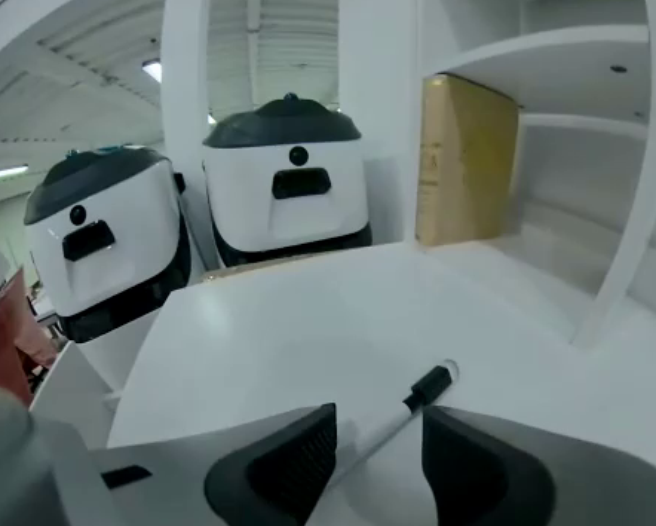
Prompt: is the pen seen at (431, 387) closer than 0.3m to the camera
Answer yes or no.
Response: Yes.

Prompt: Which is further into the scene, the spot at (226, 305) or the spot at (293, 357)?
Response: spot at (226, 305)

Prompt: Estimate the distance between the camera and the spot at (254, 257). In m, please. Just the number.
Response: 0.700

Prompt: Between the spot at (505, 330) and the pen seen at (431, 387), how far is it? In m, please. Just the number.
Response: 0.099

